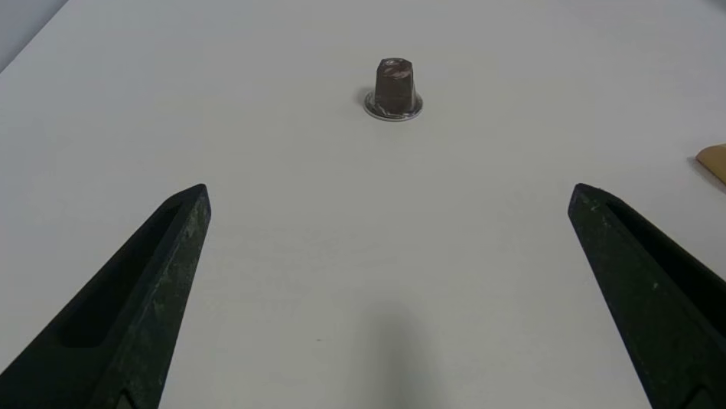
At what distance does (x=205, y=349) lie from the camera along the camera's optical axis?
0.19 m

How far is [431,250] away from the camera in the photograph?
0.737 ft

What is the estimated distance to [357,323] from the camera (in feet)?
0.65

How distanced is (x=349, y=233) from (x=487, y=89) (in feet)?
0.49

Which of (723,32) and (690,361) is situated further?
(723,32)

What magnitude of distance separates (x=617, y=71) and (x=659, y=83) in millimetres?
26

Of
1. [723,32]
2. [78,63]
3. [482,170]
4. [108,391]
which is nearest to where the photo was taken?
[108,391]

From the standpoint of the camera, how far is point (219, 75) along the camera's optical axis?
1.095 feet

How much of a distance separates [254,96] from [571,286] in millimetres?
216

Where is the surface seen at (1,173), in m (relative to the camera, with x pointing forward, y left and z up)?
(0.261, 0.197, 0.017)

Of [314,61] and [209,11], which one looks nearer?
[314,61]

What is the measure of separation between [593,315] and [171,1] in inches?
15.94

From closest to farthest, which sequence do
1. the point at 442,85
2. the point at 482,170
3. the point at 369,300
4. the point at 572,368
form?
the point at 572,368 < the point at 369,300 < the point at 482,170 < the point at 442,85

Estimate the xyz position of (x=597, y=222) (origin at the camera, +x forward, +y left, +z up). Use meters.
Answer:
(0.112, -0.053, -0.004)

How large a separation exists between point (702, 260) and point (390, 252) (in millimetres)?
139

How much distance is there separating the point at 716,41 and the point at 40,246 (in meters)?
0.46

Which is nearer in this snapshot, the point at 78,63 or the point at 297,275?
the point at 297,275

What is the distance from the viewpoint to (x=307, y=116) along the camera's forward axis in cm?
30.0

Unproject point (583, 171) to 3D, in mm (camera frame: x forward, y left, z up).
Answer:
(263, -116, 17)

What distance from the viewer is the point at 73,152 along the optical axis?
276 mm

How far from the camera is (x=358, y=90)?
319 millimetres

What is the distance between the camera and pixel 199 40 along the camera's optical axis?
0.37m

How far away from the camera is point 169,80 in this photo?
0.33 meters
